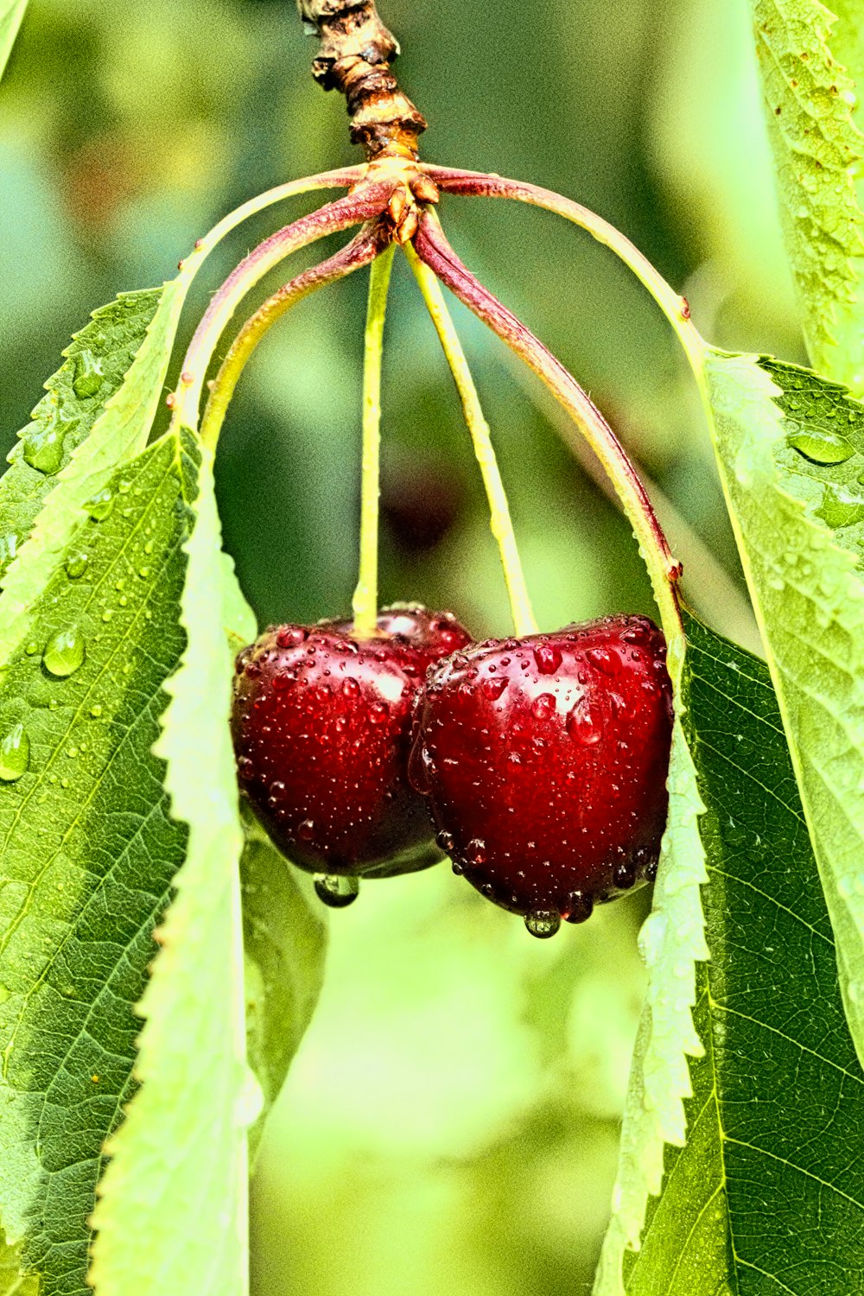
1. How wide do my fingers need to spread to hold the cherry seen at (549,764)? Give it in cm.
2.3cm
2. real length of the pair of cherries seen at (461,756)? Give it in cm.
4.1cm
3. how far away is the cherry seen at (549,764) from the camera in this shot
Give it in cm.
20.0cm
